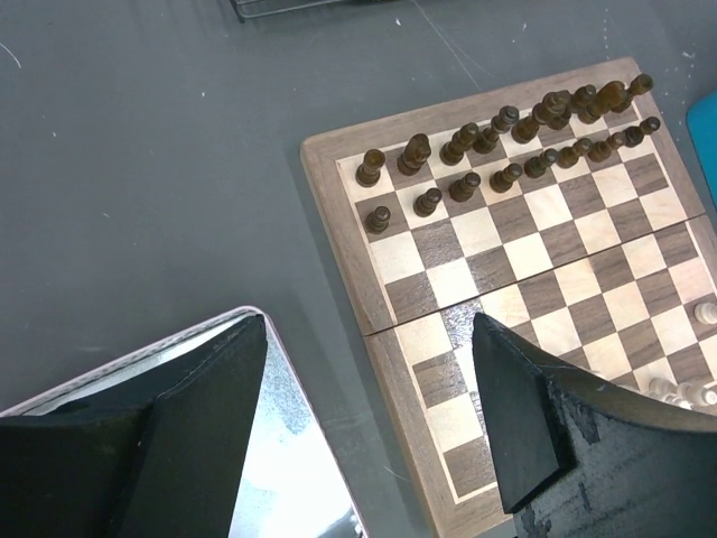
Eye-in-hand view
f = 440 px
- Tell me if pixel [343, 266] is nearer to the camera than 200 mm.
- No.
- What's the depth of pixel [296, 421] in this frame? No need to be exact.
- About 294 mm.
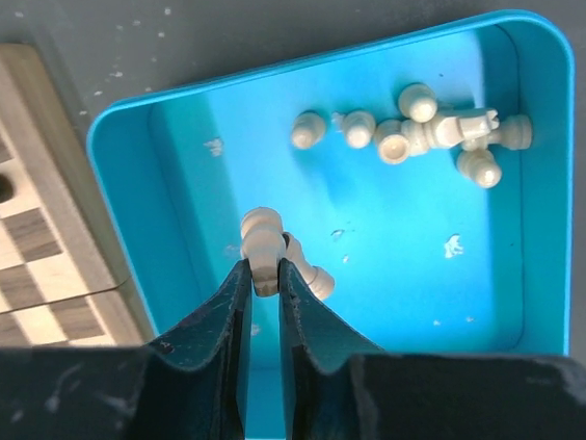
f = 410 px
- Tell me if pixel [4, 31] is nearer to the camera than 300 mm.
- Yes.
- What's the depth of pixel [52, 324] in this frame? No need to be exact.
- About 256 mm.
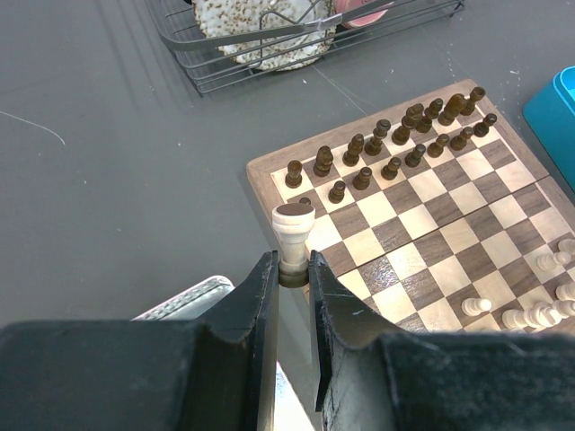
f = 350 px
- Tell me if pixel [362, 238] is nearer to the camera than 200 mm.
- No.
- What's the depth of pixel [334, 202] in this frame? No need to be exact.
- About 343 mm.
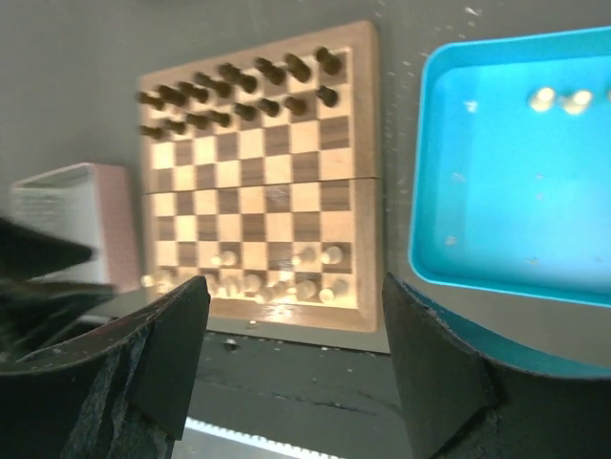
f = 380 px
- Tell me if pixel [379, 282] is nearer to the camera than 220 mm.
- No.
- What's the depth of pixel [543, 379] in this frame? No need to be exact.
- About 52 mm.
